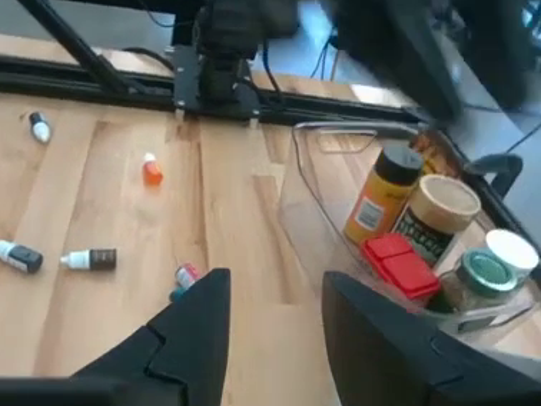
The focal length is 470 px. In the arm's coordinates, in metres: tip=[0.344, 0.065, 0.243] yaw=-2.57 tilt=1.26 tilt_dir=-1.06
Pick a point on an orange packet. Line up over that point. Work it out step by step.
Orange packet: pixel (428, 156)
Spot straight below the gripper: below the picture
Offset right in the picture ≈ 0.217 m
Offset up in the picture ≈ 0.346 m
Picture right, in the arm's axes = (cos(yaw), sin(yaw)) = (cos(-2.57), sin(-2.57)) = (-0.841, -0.541)
Picture up, in the arm's axes = (-sin(yaw), cos(yaw)) = (0.541, -0.841)
Move = offset right * picture right + offset up * picture up = 0.217 * (-0.841, -0.541) + 0.346 * (0.541, -0.841) = (0.005, -0.408) m
Goal = tip + move = (0.344, 0.065) + (0.005, -0.408) = (0.349, -0.343) m
Distance to move = sqrt(0.005^2 + (-0.408)^2) = 0.408 m
Lined up to begin with (within 0.02 m)? 0.408 >= 0.02, so no
